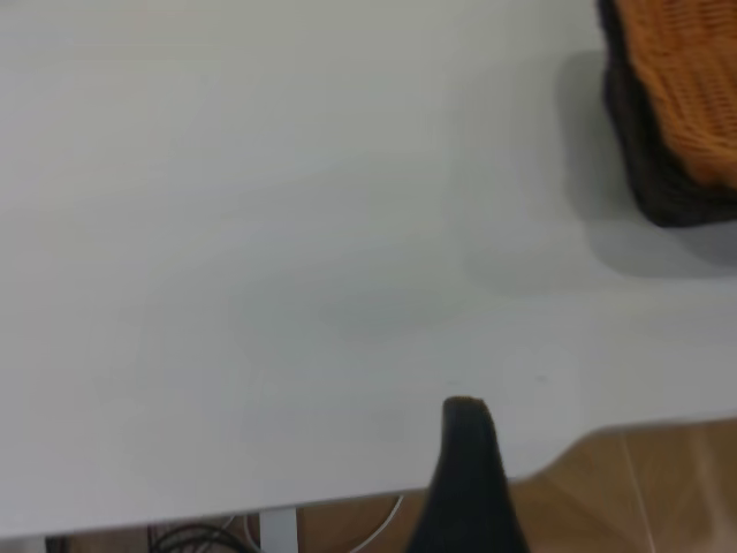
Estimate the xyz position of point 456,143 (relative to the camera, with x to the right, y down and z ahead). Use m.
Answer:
(0.064, -0.113, 0.561)

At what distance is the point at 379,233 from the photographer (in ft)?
1.75

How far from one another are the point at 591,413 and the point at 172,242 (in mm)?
326

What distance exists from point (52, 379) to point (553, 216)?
0.38 metres

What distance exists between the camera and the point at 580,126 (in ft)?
1.85

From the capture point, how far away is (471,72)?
1.927 feet

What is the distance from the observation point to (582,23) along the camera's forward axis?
0.60 metres

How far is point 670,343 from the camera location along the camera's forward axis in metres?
0.49

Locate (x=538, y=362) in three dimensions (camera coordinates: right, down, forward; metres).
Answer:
(0.112, 0.054, 0.490)

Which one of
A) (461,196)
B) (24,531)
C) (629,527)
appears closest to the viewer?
(24,531)

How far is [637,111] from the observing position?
0.47 meters

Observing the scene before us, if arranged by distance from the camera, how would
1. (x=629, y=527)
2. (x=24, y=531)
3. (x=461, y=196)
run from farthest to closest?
(x=629, y=527), (x=461, y=196), (x=24, y=531)

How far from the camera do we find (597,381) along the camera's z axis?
1.586 feet

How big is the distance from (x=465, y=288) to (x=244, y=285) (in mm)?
162

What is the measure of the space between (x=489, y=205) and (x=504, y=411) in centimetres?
15.9

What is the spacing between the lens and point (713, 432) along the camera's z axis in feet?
4.43

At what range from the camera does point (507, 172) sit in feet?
1.80

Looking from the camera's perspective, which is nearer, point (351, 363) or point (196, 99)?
point (351, 363)

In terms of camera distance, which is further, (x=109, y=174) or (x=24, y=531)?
(x=109, y=174)

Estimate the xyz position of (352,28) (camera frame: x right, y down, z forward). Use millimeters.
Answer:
(-20, -221, 609)

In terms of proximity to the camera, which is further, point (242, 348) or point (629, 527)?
point (629, 527)

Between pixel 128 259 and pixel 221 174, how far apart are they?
0.318 feet
